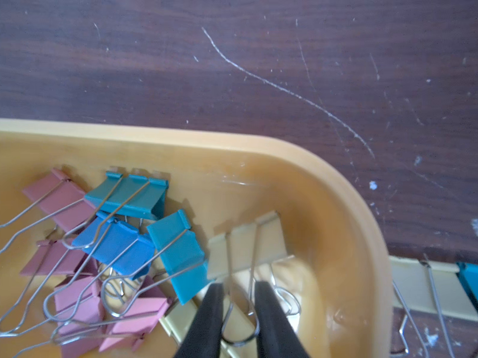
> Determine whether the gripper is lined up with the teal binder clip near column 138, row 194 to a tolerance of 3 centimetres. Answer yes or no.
no
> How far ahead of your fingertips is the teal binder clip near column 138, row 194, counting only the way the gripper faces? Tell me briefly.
About 6.2 centimetres along the axis.
